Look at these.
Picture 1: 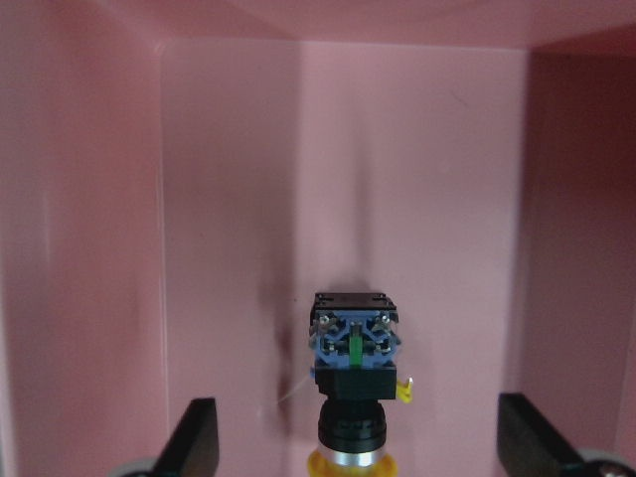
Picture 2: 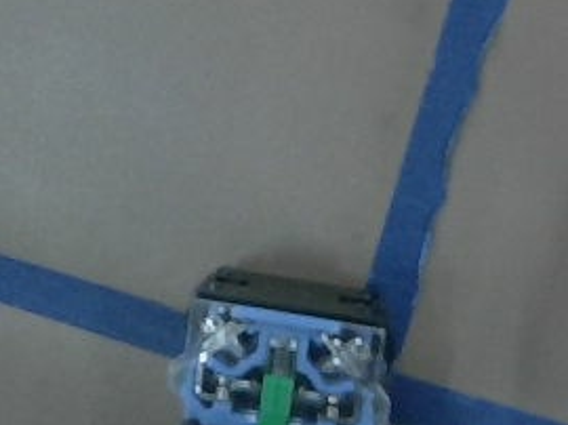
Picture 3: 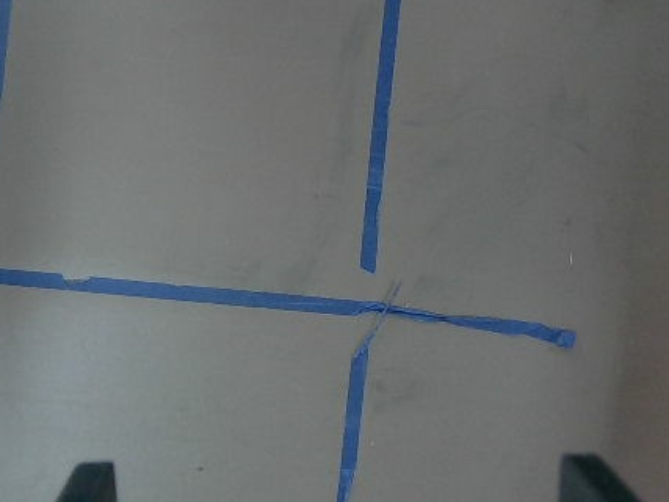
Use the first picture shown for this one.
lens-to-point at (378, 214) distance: 205 mm
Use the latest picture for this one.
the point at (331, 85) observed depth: 453 mm
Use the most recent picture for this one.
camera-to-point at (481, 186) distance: 467 mm
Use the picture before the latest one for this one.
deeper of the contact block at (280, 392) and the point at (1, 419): the point at (1, 419)
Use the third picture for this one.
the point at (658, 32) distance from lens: 472 mm
